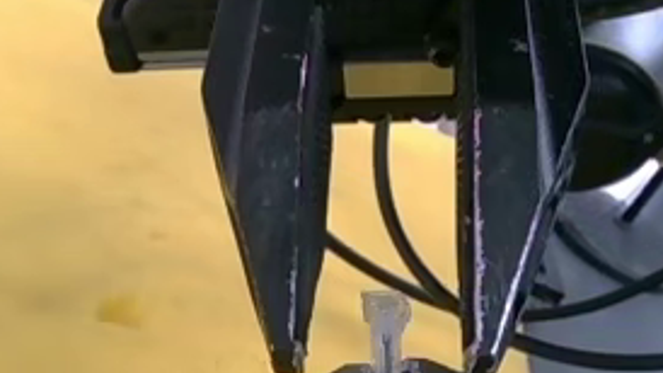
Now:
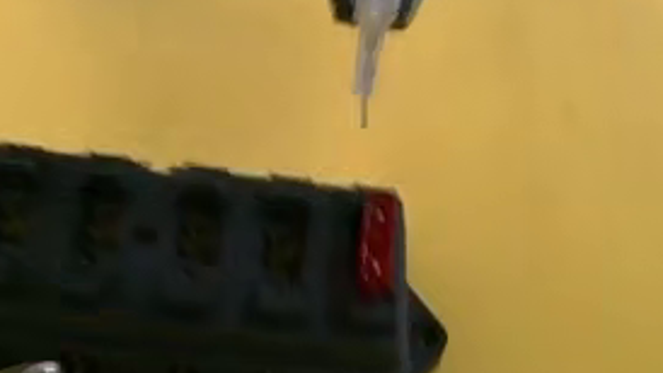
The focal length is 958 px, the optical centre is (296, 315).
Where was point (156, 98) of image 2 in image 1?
out of view
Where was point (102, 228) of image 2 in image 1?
out of view
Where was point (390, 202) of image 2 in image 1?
out of view
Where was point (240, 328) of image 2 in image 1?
out of view
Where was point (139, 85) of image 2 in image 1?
out of view
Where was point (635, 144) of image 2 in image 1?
out of view
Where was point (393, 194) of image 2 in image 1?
out of view
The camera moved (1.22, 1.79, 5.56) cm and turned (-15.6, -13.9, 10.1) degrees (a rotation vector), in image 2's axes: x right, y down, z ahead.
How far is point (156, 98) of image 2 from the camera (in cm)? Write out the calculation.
In image 1: out of view, so can't triangulate
Depth ≈ 20.9 cm
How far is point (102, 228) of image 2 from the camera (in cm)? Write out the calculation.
In image 1: out of view, so can't triangulate
Depth ≈ 15.9 cm
